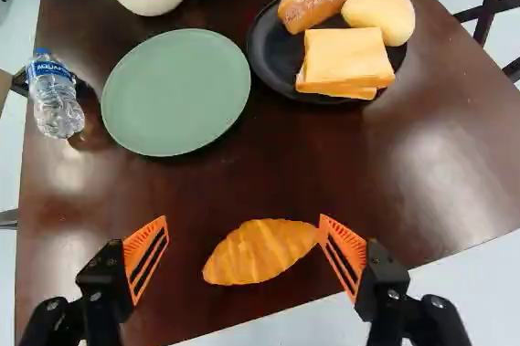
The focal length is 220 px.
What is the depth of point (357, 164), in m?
0.30
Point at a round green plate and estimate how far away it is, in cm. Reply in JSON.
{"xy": [175, 93], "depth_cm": 37.4}
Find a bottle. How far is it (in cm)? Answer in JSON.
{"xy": [60, 119], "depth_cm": 33.9}
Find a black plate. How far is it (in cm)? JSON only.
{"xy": [275, 52], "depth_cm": 38.2}
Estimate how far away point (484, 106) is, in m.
0.30
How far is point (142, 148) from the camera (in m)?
0.34
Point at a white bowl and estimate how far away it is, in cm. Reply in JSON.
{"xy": [159, 0], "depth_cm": 40.7}
